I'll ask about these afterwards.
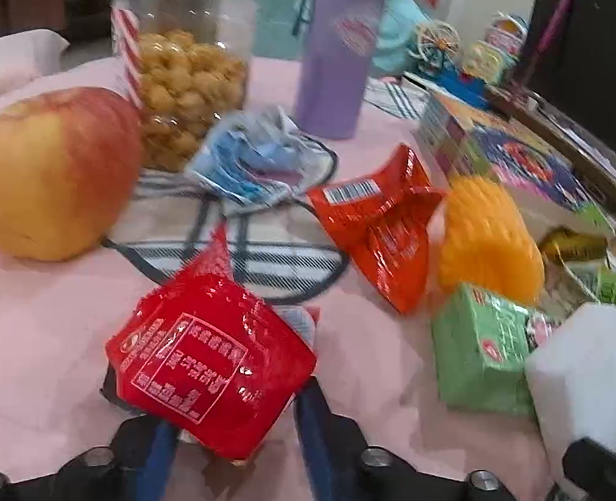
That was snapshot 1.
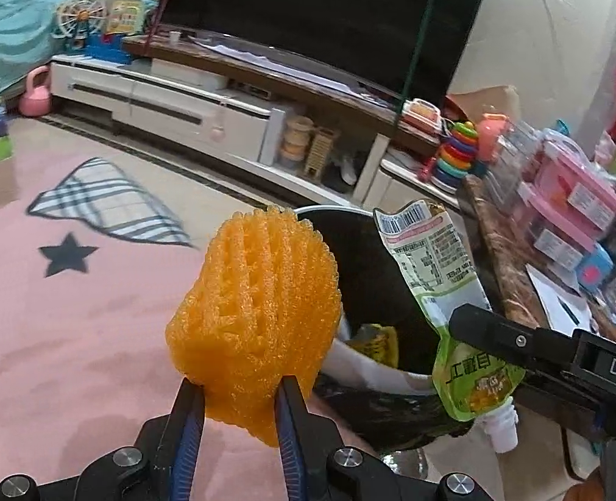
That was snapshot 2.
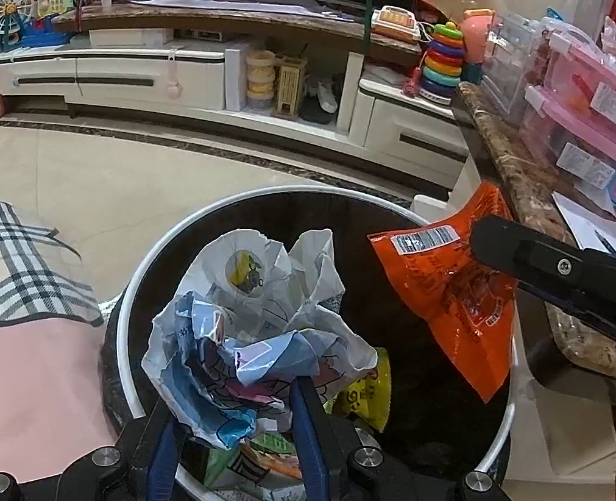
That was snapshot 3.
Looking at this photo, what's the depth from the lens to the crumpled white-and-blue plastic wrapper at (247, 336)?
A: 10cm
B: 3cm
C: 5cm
A: 10cm

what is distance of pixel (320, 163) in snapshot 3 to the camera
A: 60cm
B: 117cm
B: 117cm

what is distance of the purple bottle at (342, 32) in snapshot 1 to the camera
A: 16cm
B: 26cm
B: 26cm

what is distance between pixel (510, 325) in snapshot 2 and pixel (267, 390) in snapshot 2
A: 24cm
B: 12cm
B: 12cm

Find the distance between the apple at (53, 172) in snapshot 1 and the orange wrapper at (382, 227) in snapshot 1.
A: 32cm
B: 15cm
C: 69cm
B: 15cm

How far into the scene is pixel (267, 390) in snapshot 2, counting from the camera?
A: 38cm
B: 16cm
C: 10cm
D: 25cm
C: 10cm

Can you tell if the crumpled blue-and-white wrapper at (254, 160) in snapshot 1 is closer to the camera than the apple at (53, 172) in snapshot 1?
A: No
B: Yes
A: No

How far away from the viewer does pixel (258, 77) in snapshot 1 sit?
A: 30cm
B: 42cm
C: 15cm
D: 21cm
B: 42cm

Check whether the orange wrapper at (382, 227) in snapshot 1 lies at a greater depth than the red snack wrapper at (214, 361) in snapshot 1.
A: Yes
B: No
A: Yes

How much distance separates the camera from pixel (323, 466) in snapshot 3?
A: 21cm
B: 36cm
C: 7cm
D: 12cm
C: 7cm

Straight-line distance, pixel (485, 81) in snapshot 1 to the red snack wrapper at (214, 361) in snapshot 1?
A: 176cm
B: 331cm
A: 176cm

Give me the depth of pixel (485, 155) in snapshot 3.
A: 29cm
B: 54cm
B: 54cm

